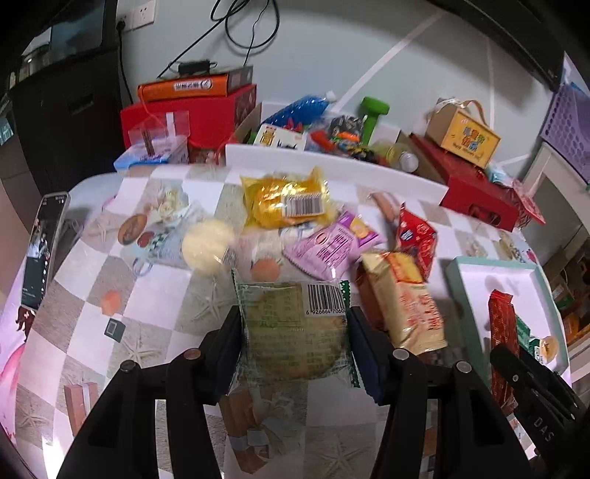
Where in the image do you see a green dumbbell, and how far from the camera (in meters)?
(371, 118), 0.490 meters

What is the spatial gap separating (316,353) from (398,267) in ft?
0.377

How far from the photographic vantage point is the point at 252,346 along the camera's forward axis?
0.095 m

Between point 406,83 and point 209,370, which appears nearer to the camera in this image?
point 209,370

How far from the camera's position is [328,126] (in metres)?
0.507

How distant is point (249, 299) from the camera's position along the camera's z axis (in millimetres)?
103

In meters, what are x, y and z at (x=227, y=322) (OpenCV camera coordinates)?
(-0.029, 0.031, 0.094)

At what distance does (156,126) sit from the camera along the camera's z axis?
1.229ft

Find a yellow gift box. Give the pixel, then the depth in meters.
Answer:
[465,138], 0.426 meters

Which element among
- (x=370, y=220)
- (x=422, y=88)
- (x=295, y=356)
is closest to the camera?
(x=295, y=356)

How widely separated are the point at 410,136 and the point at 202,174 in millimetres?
581

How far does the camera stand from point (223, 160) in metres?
0.349

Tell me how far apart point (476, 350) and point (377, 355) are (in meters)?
0.207

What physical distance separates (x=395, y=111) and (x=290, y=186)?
51.4cm

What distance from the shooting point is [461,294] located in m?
0.217

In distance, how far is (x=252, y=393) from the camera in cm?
15.4

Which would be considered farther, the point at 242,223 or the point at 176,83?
the point at 176,83

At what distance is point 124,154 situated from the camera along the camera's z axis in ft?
1.145

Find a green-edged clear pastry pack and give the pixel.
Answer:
[291,332]

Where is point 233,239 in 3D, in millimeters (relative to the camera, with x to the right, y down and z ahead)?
(-54, -13, 201)

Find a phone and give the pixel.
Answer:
(41, 254)
